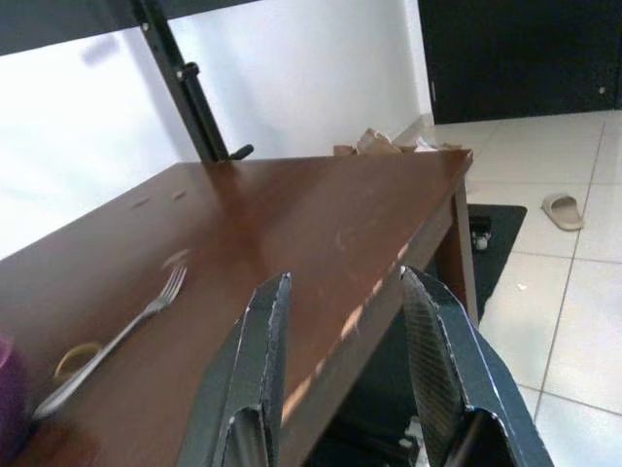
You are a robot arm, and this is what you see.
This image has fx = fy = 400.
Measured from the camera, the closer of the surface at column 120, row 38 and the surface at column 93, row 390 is the surface at column 93, row 390.
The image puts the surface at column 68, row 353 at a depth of 35.4 cm.
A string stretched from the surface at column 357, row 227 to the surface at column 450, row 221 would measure 13.0 cm.
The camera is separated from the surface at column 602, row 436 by 78.0 cm.
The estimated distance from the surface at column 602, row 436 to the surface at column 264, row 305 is 98.1 cm.
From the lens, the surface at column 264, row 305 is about 8.8 cm away.
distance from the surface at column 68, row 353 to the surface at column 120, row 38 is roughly 83.4 cm
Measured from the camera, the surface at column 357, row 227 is 41.0 cm away.
